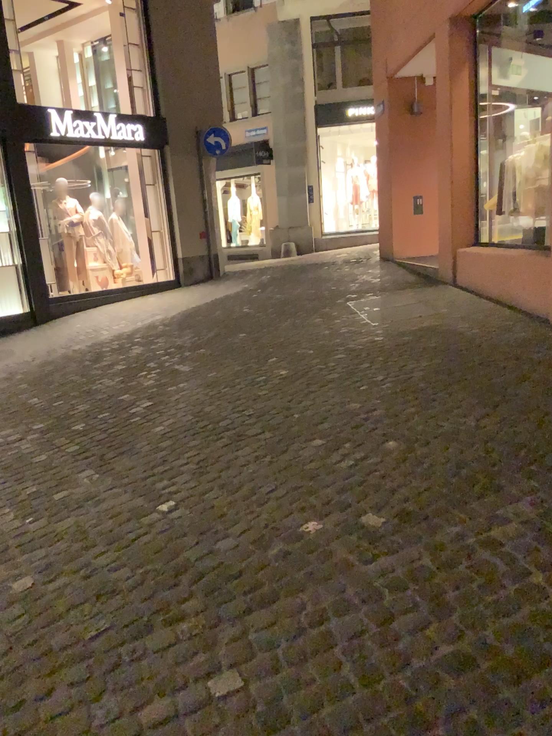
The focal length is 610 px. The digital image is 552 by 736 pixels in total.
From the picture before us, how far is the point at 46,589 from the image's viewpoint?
248cm

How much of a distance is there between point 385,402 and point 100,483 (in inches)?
70.6

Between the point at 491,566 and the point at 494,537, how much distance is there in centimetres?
18

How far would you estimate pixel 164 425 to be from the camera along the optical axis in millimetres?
4188

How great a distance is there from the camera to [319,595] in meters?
2.17

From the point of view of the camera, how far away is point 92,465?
3.68 meters

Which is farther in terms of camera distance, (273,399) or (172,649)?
(273,399)

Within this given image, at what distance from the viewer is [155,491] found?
10.5 ft

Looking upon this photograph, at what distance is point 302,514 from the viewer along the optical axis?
2.74m

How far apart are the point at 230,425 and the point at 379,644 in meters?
2.24

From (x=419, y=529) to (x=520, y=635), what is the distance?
67cm

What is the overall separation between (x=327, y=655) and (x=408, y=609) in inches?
12.6

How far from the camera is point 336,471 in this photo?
10.1ft

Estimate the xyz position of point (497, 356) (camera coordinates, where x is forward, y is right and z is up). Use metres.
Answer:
(4.45, 1.62, 0.02)

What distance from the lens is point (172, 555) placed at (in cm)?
258

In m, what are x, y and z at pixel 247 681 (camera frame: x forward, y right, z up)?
(1.83, -0.08, -0.96)

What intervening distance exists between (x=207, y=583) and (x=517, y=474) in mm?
1443

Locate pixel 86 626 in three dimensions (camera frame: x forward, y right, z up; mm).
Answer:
(2201, -679, -962)

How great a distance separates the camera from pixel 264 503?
2.91 m
